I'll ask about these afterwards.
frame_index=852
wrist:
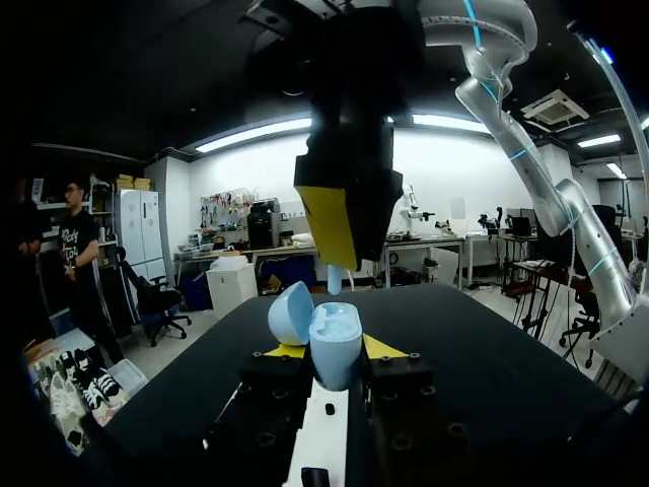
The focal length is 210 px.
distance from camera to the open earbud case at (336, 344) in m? 0.09
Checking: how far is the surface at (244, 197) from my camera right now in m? 3.08
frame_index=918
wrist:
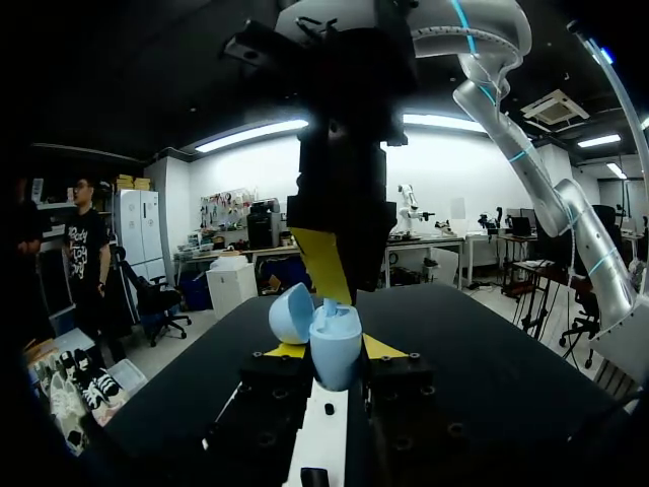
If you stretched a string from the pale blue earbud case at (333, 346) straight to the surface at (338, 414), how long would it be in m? 0.18
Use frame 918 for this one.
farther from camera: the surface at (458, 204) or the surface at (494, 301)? surface at (458, 204)
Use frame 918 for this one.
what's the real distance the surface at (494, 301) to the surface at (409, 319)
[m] 2.39
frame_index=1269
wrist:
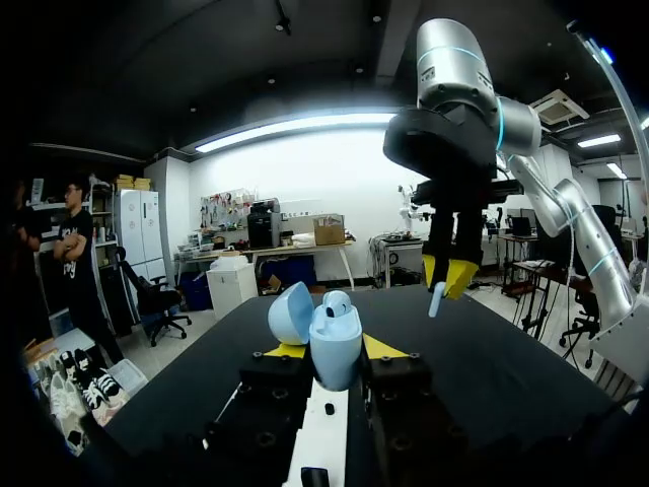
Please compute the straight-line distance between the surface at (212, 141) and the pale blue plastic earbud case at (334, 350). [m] 3.50
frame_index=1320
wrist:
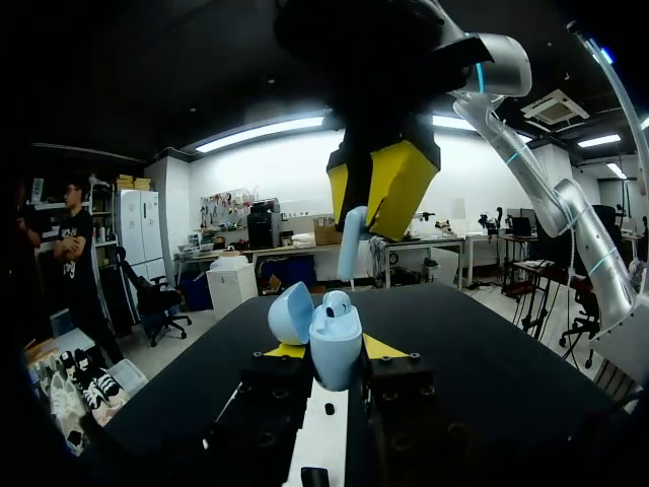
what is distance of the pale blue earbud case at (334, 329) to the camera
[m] 0.09
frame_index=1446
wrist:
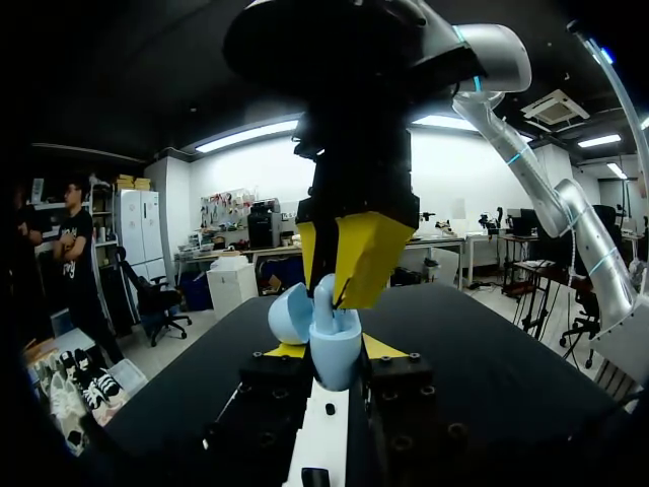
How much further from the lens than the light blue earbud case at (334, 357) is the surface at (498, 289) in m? 2.26
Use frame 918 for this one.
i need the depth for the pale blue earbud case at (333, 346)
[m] 0.09
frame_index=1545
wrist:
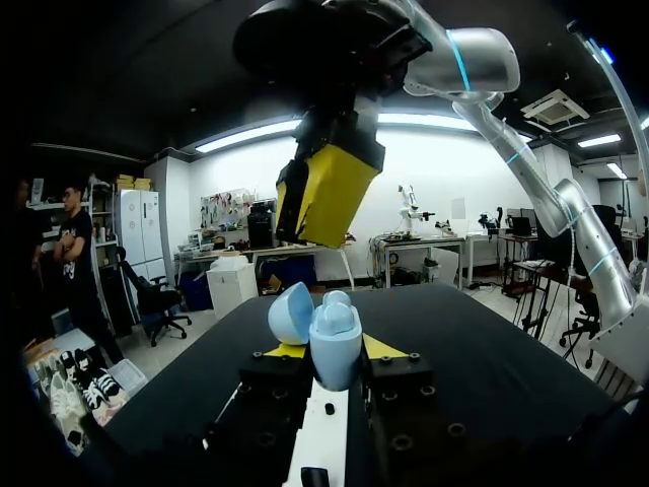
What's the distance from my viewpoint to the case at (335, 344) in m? 0.08
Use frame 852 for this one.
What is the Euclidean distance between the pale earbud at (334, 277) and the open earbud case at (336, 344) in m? 0.04
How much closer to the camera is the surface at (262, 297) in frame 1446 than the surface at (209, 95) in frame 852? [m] 1.44
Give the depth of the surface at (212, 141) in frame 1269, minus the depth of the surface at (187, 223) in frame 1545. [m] -0.69
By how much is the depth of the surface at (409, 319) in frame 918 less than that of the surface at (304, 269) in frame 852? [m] 2.34
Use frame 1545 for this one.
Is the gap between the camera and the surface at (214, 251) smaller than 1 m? No.
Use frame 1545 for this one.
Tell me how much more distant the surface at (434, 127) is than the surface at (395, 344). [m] 2.46
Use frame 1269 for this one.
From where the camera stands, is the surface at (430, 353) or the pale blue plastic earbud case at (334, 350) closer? pale blue plastic earbud case at (334, 350)
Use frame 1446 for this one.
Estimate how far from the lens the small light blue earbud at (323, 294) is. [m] 0.10
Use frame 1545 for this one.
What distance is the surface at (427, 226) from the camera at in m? 2.80
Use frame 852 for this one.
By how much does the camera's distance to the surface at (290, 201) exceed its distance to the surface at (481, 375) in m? 2.82
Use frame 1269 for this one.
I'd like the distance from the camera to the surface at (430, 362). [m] 0.29
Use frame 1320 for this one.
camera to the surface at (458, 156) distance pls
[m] 2.83
